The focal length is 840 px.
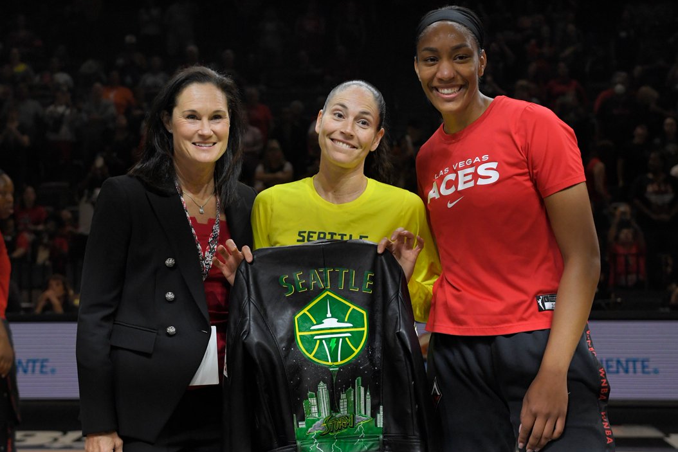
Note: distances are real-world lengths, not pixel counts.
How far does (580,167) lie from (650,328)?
5003mm

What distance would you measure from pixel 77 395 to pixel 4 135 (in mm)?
5714

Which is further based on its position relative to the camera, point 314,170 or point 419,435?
point 314,170

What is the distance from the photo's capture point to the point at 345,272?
7.99ft

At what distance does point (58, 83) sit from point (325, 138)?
10633 mm

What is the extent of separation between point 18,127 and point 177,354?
1019 cm

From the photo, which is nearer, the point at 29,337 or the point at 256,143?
the point at 29,337

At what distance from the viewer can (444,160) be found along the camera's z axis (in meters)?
2.50

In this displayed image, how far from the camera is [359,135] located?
2721mm

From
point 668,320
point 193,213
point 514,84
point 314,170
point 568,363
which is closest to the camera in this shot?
point 568,363

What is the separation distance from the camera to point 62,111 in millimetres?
11821

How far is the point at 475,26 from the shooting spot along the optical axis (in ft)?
8.20

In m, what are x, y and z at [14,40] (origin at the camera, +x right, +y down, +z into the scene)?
(-5.11, -2.93, 13.21)

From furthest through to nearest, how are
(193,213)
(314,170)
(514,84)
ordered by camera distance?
(514,84), (314,170), (193,213)

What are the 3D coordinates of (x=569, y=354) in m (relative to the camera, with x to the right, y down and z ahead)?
(0.60, 0.34, 2.18)

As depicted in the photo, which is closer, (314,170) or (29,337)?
(29,337)

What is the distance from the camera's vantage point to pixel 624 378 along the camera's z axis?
268 inches

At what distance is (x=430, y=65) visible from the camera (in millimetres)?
2476

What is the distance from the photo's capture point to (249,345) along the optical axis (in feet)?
7.59

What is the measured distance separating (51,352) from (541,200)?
19.5 feet

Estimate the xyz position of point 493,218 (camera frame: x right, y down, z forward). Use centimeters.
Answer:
(43, -2, 234)

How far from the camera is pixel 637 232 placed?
27.6ft

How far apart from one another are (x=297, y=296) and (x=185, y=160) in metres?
0.61
